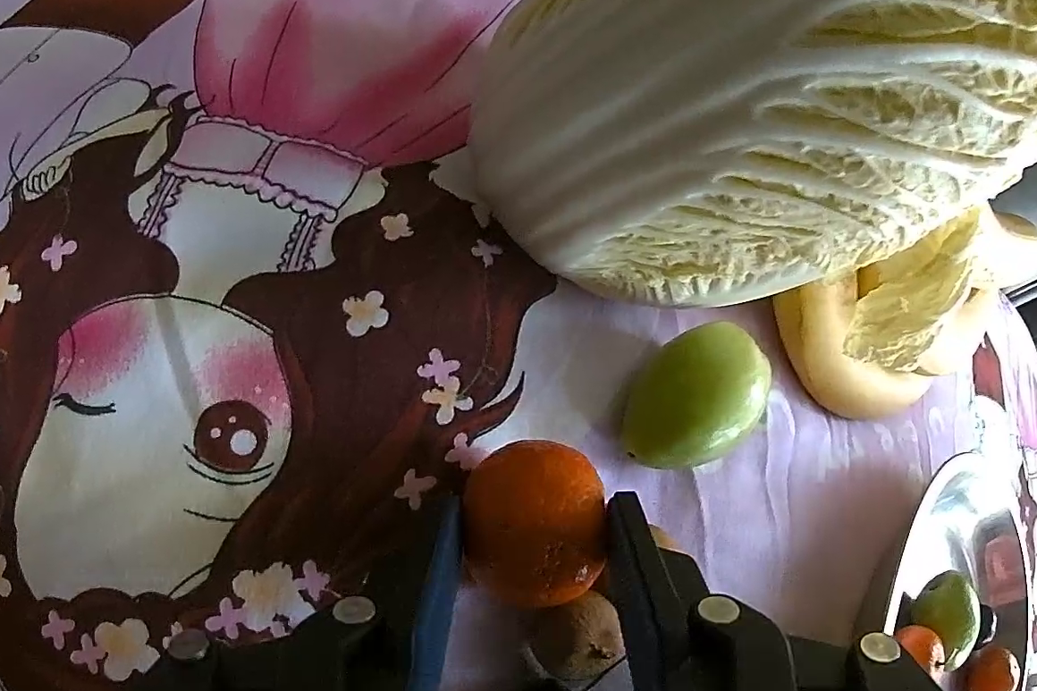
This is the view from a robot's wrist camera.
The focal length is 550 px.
If the robot shifts sideways to the camera's left, does it go away from or toward the green fruit at 702,392?
1) away from
2) toward
-> 1
Is the claim 'the green fruit at 702,392 is not on the left side of the photo' correct?
1) no
2) yes
-> 2
